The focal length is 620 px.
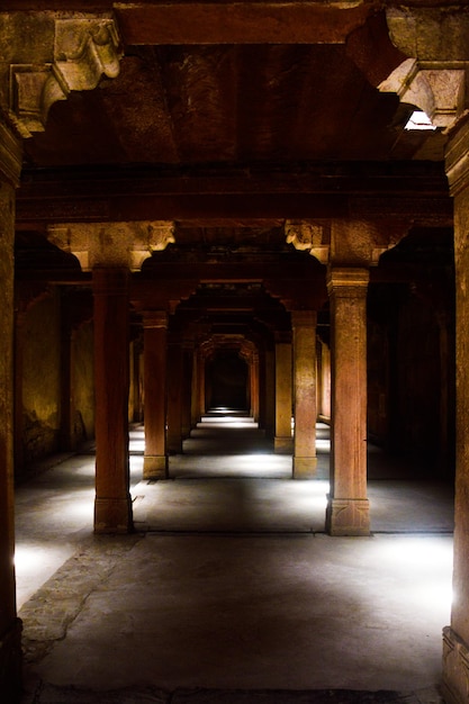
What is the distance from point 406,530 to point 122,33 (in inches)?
250

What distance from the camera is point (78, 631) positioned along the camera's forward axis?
4449 millimetres

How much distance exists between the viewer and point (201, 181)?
678 cm

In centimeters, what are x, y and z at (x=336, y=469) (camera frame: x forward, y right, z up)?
(722, 120, -138)

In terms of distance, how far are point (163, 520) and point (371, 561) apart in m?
3.01

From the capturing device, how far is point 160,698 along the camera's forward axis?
3.42 m

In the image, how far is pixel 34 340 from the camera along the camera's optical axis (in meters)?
14.0

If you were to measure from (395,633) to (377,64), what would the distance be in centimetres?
376

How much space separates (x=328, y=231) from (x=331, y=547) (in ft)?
11.9

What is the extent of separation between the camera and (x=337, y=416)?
7184mm

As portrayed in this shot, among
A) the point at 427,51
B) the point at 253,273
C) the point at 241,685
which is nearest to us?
the point at 427,51

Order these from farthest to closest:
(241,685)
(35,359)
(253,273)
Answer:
(35,359), (253,273), (241,685)

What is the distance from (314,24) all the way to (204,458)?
1223cm

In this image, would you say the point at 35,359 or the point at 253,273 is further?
the point at 35,359

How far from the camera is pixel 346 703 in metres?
3.37

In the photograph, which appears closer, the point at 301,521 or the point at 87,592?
the point at 87,592

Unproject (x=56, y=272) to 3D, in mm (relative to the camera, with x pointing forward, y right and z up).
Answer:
(11914, -3438, 1534)

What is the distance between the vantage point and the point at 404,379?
1503 cm

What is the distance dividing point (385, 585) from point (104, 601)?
2.47m

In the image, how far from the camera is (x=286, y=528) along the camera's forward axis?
25.0ft

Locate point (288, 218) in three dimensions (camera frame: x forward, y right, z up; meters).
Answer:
(7.05, 0.62, 1.53)

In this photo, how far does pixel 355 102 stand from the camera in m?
5.02
